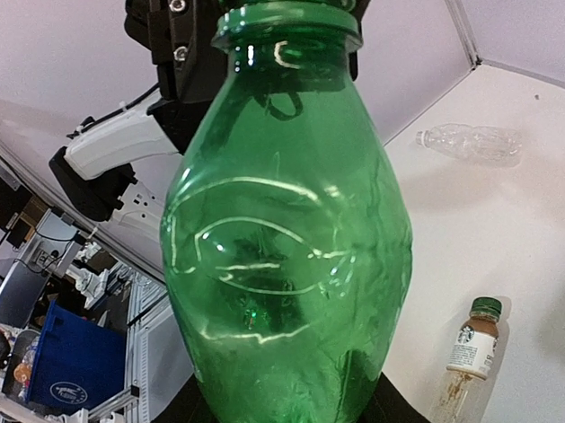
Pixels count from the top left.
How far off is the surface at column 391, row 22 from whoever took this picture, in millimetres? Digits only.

569

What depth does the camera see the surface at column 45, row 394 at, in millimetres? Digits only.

783

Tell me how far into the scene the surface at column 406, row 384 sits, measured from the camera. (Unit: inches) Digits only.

13.2

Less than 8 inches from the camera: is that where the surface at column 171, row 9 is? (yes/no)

yes

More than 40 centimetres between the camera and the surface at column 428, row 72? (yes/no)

yes

